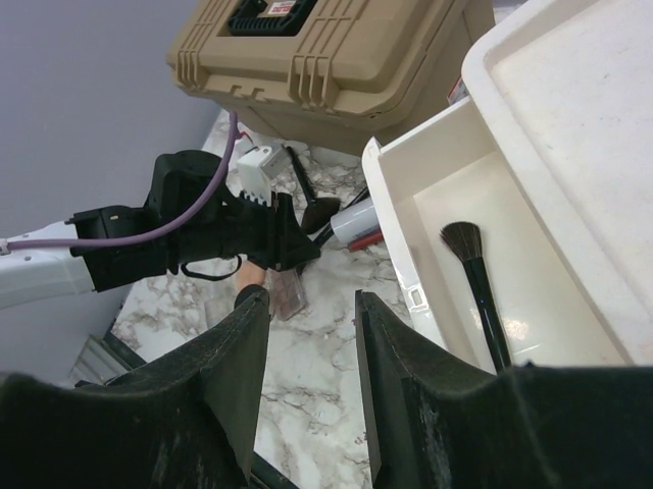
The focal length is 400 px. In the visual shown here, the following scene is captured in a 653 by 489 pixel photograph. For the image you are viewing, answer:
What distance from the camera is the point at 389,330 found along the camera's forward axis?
10.1 cm

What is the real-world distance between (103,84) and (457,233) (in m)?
0.740

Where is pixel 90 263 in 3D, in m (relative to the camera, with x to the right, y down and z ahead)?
(-0.230, 0.015, 0.382)

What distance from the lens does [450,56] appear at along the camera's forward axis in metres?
0.437

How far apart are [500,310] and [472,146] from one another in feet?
0.419

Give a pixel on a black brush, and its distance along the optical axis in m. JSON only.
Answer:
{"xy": [480, 286], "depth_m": 0.282}

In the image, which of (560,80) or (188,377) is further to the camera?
(560,80)

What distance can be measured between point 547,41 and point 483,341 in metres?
0.198

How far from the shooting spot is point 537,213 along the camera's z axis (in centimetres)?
20.5

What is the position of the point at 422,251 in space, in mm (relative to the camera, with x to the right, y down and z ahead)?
(69, 3, 296)

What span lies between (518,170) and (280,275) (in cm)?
43.8

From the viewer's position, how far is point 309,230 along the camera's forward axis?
612 millimetres

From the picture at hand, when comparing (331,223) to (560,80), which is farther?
(331,223)

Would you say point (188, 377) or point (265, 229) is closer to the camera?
point (188, 377)

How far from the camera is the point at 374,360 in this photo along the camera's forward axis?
0.298 ft

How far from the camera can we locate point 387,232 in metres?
0.272

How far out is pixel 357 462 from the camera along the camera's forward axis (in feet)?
1.484

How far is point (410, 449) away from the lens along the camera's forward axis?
2.33 inches
